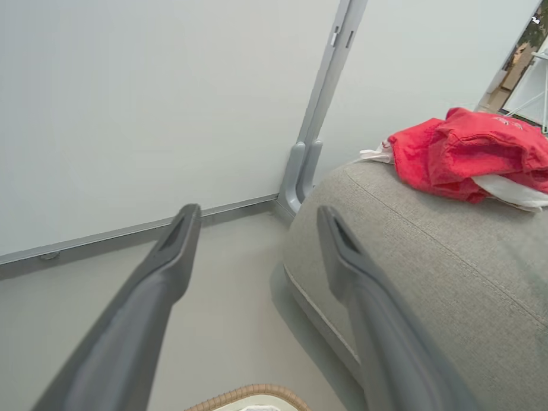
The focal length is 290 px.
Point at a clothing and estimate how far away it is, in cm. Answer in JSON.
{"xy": [481, 151], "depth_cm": 33.6}
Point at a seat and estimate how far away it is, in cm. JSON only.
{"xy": [464, 279], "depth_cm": 31.6}
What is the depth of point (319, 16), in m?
0.564
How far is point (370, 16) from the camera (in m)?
0.630
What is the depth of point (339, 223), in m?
0.095
